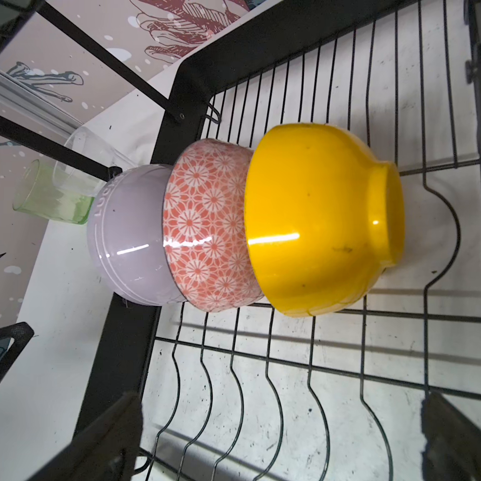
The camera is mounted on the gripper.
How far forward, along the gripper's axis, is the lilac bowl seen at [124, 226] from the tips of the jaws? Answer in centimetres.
11.7 centimetres along the approach axis.
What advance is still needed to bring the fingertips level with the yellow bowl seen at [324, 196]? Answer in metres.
Around 0.061 metres to go.
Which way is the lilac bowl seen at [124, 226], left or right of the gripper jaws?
Looks like left.
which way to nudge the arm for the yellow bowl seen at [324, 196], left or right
Right, I think.
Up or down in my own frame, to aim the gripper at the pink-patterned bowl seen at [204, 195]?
You'd move up.
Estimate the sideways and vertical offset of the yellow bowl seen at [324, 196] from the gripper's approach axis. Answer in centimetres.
It's 2.0 centimetres to the right and 4.9 centimetres up.
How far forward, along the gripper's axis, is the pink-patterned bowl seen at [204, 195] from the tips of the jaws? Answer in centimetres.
About 9.0 centimetres along the axis.
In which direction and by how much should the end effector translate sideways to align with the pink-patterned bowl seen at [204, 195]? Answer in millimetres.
Close to 41 millimetres to the left.
